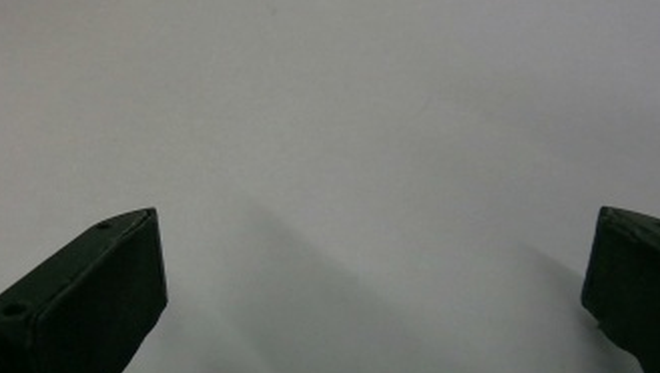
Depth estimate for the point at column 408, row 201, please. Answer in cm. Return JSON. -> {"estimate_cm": 12.4}
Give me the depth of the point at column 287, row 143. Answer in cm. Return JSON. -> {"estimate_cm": 14.1}
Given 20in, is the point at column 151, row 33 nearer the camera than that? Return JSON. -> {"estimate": true}
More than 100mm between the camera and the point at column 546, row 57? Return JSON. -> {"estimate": true}
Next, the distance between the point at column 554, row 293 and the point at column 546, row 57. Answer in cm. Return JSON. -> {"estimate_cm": 7.9}
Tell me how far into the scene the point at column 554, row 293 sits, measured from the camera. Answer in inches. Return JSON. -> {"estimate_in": 4.2}
